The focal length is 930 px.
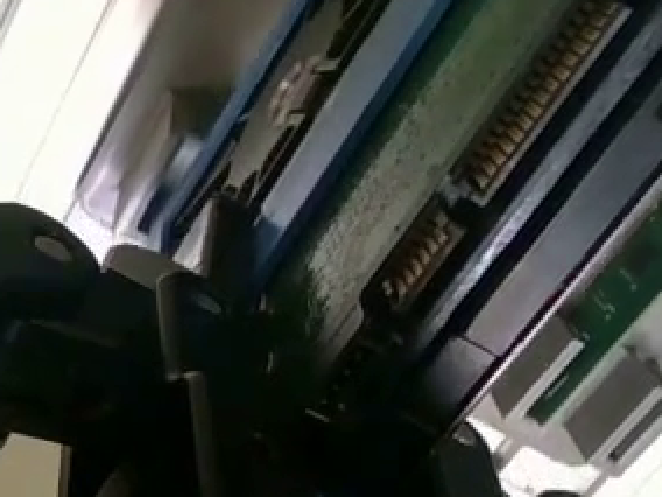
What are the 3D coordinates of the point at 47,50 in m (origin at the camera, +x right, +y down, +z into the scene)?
(-0.080, -0.056, 0.259)

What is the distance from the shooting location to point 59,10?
25.5 cm

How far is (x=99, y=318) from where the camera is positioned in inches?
4.36

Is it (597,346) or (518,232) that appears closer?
(518,232)

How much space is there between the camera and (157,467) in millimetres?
93

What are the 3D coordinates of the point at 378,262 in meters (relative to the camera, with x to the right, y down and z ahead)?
(0.006, 0.002, 0.118)

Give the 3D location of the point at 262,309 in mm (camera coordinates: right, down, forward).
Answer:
(-10, 9, 136)

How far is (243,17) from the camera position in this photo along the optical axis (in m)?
0.26

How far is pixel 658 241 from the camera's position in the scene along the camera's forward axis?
0.29 metres

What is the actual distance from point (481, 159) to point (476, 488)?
0.04 m

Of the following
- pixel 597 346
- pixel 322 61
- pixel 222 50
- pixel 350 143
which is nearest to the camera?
pixel 350 143

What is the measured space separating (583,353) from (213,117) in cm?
13.5

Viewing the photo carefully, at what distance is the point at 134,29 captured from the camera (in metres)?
0.26

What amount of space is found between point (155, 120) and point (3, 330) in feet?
0.58

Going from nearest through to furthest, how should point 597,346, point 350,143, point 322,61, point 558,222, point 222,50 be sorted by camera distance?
point 558,222 < point 350,143 < point 322,61 < point 222,50 < point 597,346

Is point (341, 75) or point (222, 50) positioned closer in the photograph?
point (341, 75)

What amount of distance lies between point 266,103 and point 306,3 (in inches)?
0.99

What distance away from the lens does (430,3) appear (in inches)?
5.22

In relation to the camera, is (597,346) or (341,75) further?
(597,346)

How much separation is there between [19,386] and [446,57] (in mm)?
70

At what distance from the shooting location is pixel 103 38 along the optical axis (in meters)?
0.26

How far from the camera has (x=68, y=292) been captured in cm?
10.7

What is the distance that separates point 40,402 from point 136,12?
178 mm
